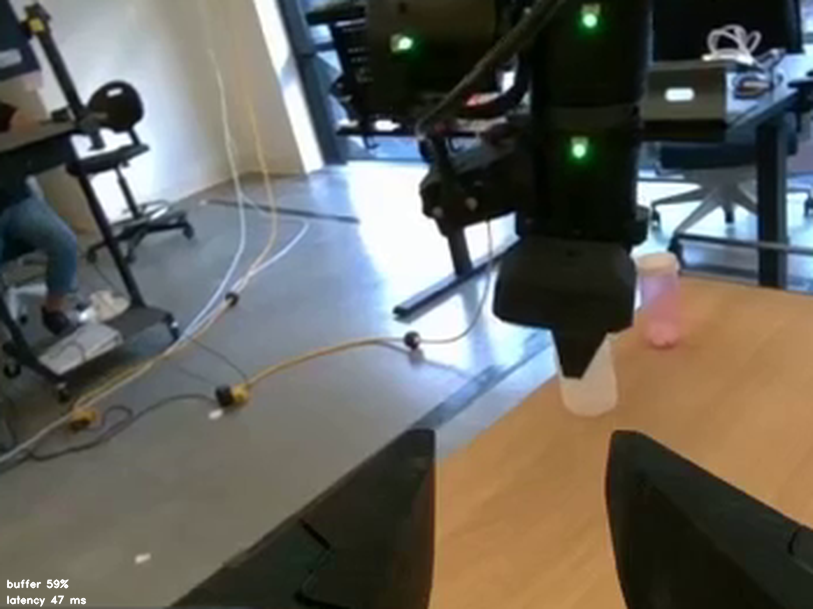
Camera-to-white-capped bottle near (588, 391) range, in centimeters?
It's roughly 45.9 centimeters from the lens.
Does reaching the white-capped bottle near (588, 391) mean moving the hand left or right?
Right, no doubt.
